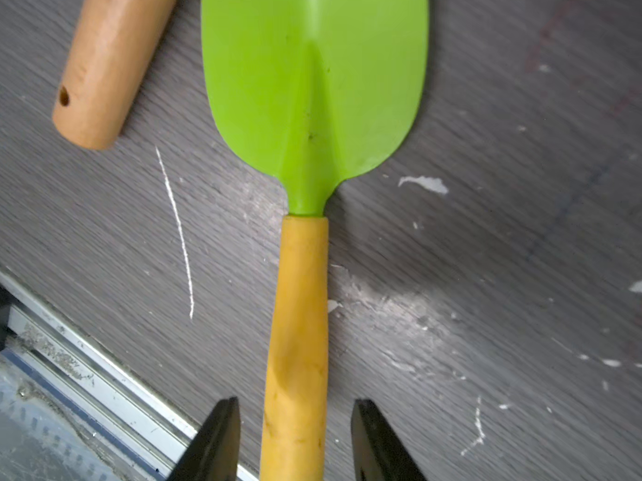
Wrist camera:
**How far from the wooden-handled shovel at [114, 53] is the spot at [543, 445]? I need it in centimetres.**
Around 21.0 cm.

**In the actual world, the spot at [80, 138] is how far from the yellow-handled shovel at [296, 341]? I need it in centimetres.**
Around 10.8 cm.

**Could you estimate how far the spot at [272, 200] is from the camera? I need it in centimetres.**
Around 12.5 cm.

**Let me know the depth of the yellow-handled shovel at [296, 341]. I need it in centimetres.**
Around 10.7 cm.

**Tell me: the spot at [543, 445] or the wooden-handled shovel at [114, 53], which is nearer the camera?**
The wooden-handled shovel at [114, 53].

